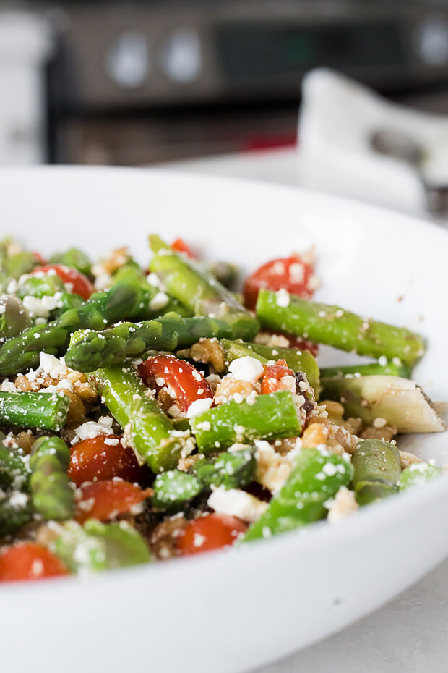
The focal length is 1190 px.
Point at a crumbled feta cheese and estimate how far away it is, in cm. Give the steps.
Location: (236, 504)
Edges: (209, 496), (265, 511)
Size in the image = √((265 - 209)² + (511 - 496)²) = 58 px
Real size ≈ 1.4 cm
Distance = focal length × real size / size in the image = 1190 × 1.4 / 58 = 28.7 cm
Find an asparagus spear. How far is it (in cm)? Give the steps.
Location: (337, 327)
Edges: (257, 304), (423, 352)
Size in the image = √((423 - 257)² + (352 - 304)²) = 173 px
Real size ≈ 5.4 cm
Distance = focal length × real size / size in the image = 1190 × 5.4 / 173 = 37.1 cm
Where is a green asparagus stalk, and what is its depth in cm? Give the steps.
Location: (138, 340)
Edges: (66, 354), (226, 323)
Size in the image = √((226 - 66)² + (354 - 323)²) = 163 px
Real size ≈ 4.4 cm
Distance = focal length × real size / size in the image = 1190 × 4.4 / 163 = 32.1 cm
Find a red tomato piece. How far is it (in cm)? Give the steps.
Location: (104, 461)
Edges: (70, 458), (146, 466)
Size in the image = √((146 - 70)² + (466 - 458)²) = 76 px
Real size ≈ 1.9 cm
Distance = focal length × real size / size in the image = 1190 × 1.9 / 76 = 29.8 cm
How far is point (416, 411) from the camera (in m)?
0.335
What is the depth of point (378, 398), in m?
0.345
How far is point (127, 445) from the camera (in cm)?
30.3
